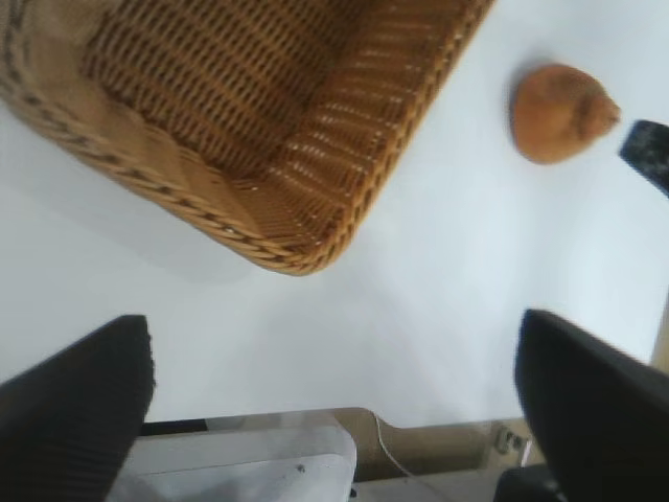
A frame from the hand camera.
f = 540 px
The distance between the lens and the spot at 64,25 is 24.6 cm.
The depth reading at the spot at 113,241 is 32.7 cm.
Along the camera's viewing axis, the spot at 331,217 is 30.1 cm out.
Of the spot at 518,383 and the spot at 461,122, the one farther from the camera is the spot at 461,122.
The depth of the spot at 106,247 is 32.6 cm.
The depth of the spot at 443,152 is 44.7 cm.
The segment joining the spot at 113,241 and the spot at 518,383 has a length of 27.1 cm.
